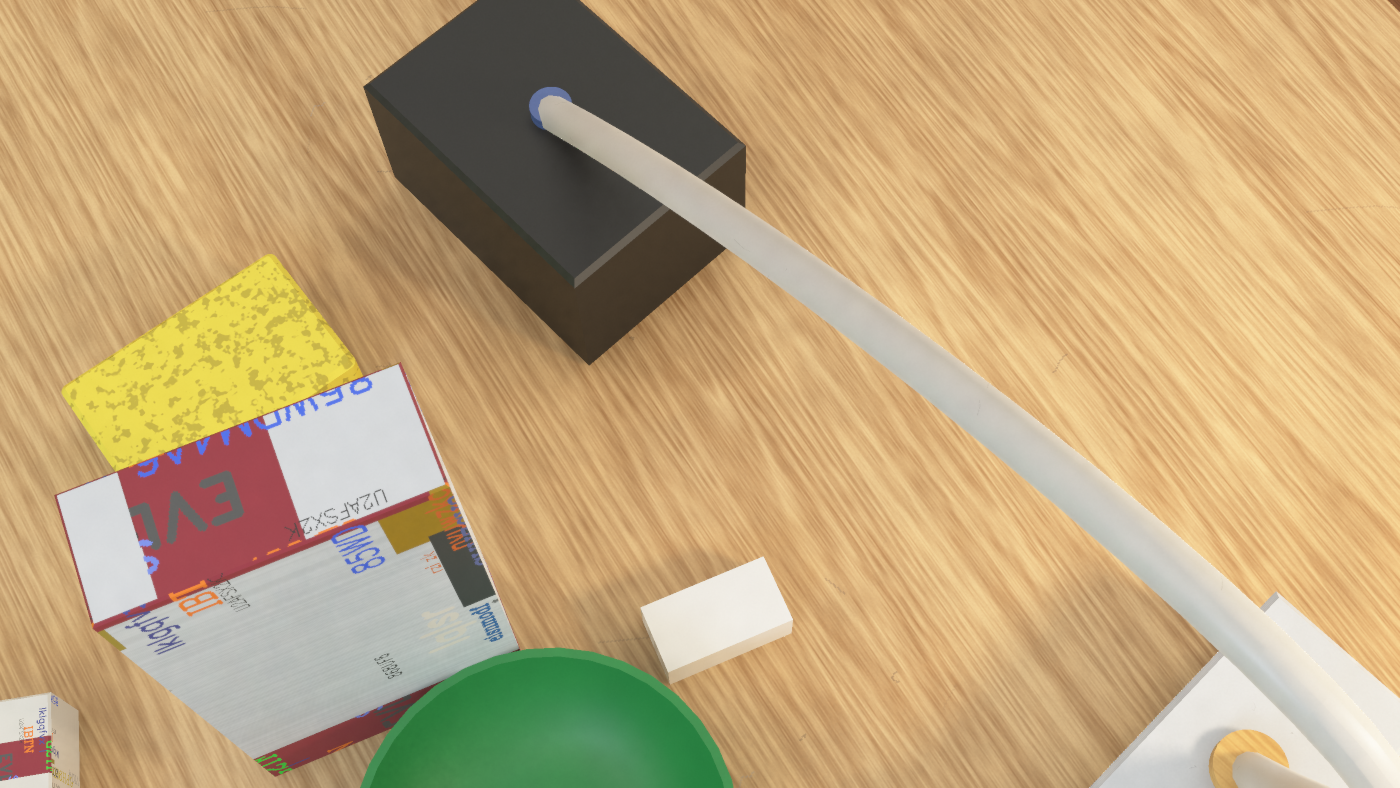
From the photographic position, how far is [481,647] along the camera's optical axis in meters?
0.546

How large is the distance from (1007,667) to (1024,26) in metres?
0.268

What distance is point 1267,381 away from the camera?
0.629 meters

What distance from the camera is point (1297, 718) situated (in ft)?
1.183

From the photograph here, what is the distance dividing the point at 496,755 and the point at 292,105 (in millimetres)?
280

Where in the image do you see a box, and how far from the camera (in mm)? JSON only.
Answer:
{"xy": [292, 571], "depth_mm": 432}

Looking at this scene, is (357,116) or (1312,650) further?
(357,116)

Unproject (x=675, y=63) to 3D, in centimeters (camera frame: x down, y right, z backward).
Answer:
(-13.4, -1.0, -69.1)

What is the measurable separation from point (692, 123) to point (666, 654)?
0.608ft

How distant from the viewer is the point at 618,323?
627 millimetres

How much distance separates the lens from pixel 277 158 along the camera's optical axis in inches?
26.62

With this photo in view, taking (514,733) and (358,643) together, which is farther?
(514,733)

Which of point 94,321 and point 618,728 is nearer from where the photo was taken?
point 618,728

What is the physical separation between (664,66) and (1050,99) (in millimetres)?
155

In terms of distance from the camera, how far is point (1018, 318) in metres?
0.641

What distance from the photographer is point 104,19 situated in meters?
0.705

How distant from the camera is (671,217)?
0.596 metres

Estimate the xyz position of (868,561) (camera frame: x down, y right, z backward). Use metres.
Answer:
(0.059, 0.060, -0.604)

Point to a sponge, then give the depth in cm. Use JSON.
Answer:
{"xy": [211, 367], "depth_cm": 60.5}
